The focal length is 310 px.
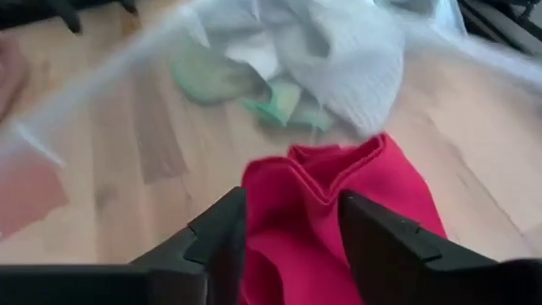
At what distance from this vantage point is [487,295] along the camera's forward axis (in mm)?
46

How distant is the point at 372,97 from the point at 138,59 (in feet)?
0.878

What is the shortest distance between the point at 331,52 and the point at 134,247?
223 millimetres

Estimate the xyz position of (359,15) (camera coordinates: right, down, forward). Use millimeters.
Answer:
(74, -114, 256)

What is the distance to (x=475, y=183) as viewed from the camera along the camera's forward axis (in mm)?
269

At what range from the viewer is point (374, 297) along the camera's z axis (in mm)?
81

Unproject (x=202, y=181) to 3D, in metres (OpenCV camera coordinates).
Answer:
(-0.061, 0.026, 0.272)

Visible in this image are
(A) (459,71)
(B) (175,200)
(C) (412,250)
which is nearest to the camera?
(C) (412,250)

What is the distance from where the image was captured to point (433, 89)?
0.310 meters

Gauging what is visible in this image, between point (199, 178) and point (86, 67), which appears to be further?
point (86, 67)

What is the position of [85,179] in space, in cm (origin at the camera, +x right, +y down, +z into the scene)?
(-17.2, 2.5, 27.9)

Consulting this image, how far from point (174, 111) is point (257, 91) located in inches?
3.53

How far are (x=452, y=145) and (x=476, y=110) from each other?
0.162 feet

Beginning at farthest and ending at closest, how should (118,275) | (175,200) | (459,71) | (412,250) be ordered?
(459,71), (175,200), (412,250), (118,275)

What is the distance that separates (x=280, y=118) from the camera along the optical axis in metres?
0.270

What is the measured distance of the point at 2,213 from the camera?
10.38 inches

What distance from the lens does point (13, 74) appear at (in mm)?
320

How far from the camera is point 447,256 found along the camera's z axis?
6.1 centimetres

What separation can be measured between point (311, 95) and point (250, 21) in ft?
0.293

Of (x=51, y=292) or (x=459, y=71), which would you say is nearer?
(x=51, y=292)

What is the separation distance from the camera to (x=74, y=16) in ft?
0.686

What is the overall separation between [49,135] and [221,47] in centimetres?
19.9

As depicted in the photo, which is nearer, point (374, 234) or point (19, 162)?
point (374, 234)
